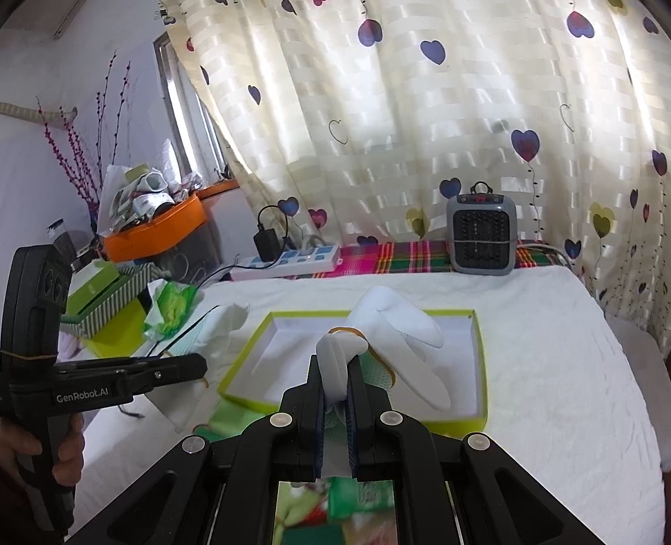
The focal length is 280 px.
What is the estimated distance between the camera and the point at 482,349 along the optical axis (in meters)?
0.250

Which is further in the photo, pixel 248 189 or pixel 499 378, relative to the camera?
pixel 248 189

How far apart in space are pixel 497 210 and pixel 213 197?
0.665m

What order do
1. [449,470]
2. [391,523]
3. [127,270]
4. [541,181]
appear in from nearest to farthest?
[449,470], [391,523], [541,181], [127,270]

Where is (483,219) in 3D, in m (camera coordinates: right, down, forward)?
(0.228, -0.084, 0.387)

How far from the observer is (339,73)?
0.471m

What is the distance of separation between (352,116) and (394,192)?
0.179 meters

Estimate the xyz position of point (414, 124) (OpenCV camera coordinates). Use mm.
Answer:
(146, -278, 462)

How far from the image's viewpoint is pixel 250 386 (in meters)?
0.315

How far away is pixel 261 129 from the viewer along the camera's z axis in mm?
517

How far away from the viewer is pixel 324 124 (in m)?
0.475

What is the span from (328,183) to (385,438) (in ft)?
1.775

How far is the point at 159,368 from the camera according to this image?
0.456 feet

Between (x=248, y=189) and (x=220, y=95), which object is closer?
(x=220, y=95)

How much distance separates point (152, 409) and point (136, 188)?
1.694ft

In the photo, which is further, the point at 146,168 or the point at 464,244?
the point at 146,168

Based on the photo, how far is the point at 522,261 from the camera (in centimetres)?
43.9

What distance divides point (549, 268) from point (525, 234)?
14.7 centimetres

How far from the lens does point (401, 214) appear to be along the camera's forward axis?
22.65 inches

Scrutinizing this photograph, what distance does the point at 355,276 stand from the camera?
0.512 metres

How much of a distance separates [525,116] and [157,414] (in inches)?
30.80

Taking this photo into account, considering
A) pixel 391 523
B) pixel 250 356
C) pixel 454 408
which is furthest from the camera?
pixel 250 356

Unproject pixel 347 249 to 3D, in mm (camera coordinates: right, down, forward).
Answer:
(27, -54, 643)
